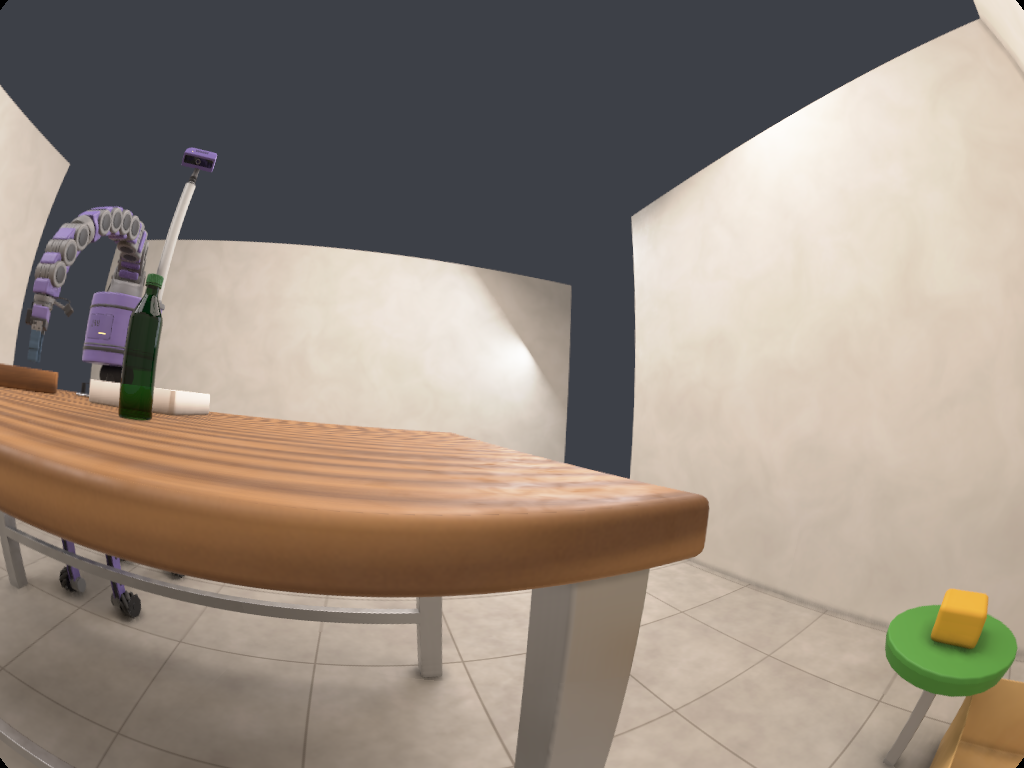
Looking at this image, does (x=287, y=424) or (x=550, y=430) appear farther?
(x=550, y=430)

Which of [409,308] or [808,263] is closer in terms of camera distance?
[808,263]

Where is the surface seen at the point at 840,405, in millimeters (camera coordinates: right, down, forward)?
(1485, 97, 1278)

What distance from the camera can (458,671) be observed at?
0.993 m

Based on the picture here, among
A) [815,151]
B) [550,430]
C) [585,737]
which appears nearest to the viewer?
[585,737]

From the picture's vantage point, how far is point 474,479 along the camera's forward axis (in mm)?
299

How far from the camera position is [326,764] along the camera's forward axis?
1.596ft

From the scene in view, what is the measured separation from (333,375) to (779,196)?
3711mm

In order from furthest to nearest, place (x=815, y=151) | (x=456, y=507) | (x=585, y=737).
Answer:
(x=815, y=151) > (x=585, y=737) > (x=456, y=507)

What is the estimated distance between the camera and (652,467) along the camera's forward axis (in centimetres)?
252.0

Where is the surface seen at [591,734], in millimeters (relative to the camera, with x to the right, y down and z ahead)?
(69, 306, 229)

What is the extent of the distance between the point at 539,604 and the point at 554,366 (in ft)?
12.662

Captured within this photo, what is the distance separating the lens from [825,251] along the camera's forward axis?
1.343 m

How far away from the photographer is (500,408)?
3.847 meters

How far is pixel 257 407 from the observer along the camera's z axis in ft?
9.884

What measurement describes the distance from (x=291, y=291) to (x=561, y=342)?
9.392 feet

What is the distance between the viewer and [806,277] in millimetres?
1465

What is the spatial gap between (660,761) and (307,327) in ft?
12.513

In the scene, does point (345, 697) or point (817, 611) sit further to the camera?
point (817, 611)

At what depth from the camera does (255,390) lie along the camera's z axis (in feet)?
9.892

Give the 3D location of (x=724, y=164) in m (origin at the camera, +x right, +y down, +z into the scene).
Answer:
(1.386, -1.431, 1.937)

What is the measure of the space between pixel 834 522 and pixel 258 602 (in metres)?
2.225

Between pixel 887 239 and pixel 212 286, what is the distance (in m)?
4.985
